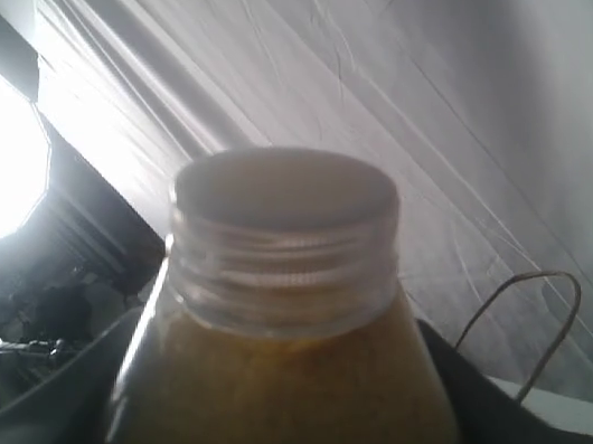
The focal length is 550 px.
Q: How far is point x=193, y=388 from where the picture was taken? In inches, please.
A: 3.0in or so.
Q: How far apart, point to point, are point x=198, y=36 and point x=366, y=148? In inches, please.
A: That's roughly 12.1in.
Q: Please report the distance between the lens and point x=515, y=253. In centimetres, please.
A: That's 65.3cm.
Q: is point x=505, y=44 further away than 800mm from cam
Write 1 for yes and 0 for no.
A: 0
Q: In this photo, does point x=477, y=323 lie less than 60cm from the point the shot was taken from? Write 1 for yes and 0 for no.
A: 0
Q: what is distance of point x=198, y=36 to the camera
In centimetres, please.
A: I'd estimate 79.9cm.
